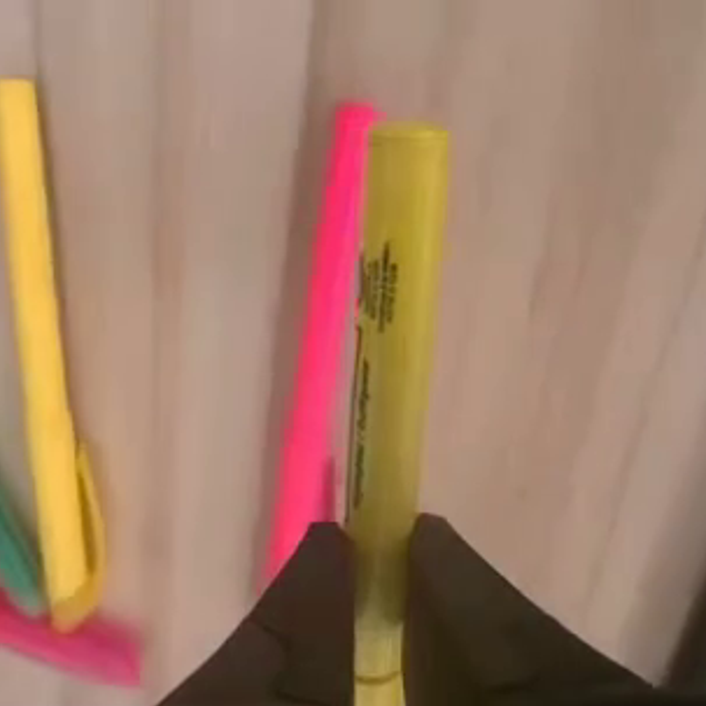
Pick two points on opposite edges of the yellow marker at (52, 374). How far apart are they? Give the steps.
Actual size ≈ 13.5 cm
Endpoints: (20, 80), (80, 619)
Size in pixels = sqrt((80 - 20)^2 + (619 - 80)^2) = 542 px
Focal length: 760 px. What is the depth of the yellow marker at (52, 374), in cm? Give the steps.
Distance = focal length * actual size / size in pixels = 760 * 13.5 / 542 = 18.9 cm
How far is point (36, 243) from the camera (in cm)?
16.6
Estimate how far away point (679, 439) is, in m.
0.202
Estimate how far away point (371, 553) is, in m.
0.096
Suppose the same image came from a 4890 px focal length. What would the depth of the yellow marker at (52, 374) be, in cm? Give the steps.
Distance = focal length * actual size / size in pixels = 4890 * 13.5 / 542 = 121.8 cm
